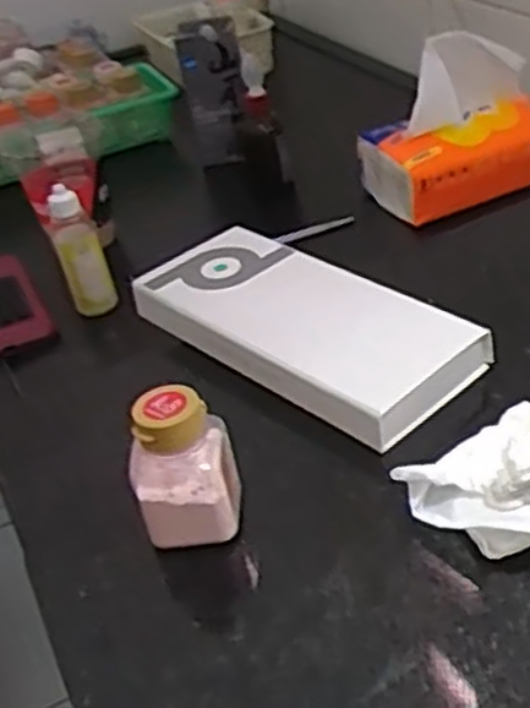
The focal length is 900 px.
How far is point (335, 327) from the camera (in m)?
0.526
